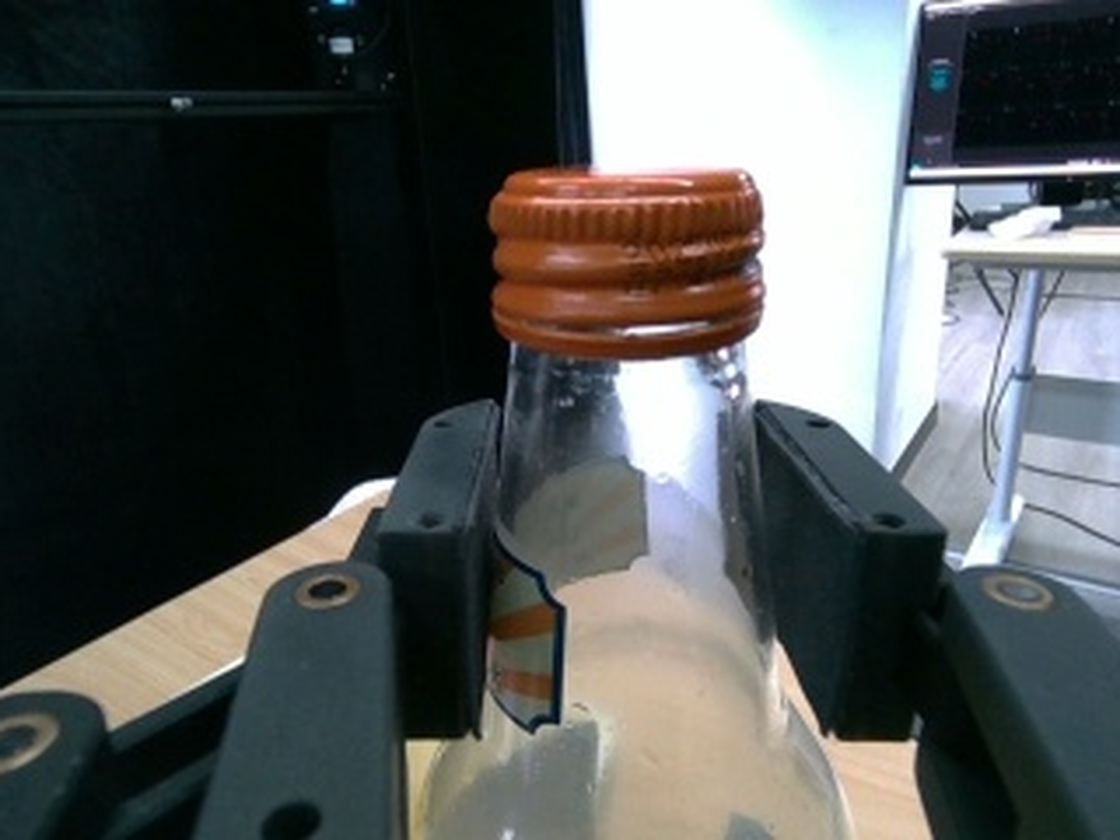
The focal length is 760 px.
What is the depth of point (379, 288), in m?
1.668
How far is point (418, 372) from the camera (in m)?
1.783
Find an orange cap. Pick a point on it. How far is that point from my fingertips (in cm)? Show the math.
Where the fingertips would meet: at (619, 463), depth ≈ 11.2 cm
Orange cap: at (624, 257), depth ≈ 7.3 cm
Forward = object depth - fingertip depth = 7.3 - 11.2 = -3.9 cm
Right of the fingertips ≈ -0.3 cm
Down from the fingertips ≈ -2.2 cm
Distance = sqrt(forward^2 + right^2 + down^2) = sqrt((-3.9)^2 + (-0.3)^2 + (-2.2)^2) = 4.5 cm
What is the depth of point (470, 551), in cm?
7.7
